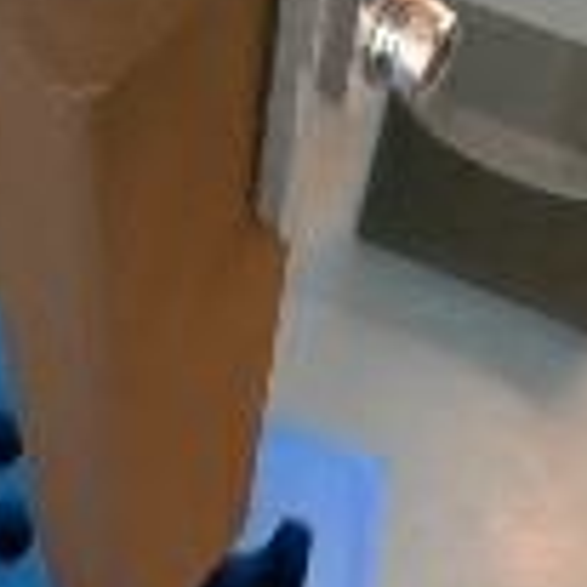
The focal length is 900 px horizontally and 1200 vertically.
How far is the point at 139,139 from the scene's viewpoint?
0.12 metres

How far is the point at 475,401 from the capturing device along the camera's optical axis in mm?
399

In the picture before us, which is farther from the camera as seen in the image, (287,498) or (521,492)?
(521,492)

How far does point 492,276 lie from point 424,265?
0.03m

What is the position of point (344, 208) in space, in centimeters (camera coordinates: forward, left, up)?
(43.8, -2.3, 3.1)

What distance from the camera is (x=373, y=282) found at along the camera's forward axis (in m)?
0.42

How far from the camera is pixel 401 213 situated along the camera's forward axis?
41.4 cm

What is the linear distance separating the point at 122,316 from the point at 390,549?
0.811ft

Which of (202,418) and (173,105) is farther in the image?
(202,418)

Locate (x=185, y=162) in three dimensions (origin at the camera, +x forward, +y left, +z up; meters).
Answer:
(0.128, 0.016, 0.014)

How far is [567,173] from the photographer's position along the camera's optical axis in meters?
0.46

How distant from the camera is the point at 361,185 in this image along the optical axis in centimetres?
44.6

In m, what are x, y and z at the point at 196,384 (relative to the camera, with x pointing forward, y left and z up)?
(0.170, 0.019, -0.013)

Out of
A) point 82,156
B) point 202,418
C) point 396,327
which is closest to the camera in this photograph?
point 82,156

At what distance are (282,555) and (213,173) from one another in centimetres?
20.6

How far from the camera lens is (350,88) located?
128 millimetres

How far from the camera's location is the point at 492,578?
36.4 centimetres

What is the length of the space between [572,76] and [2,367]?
29.8cm

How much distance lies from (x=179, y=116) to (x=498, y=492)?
11.39 inches

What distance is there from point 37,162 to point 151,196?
0.054 feet

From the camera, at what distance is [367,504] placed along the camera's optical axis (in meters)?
0.31

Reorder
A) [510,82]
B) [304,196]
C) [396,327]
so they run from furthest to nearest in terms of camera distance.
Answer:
[510,82]
[396,327]
[304,196]
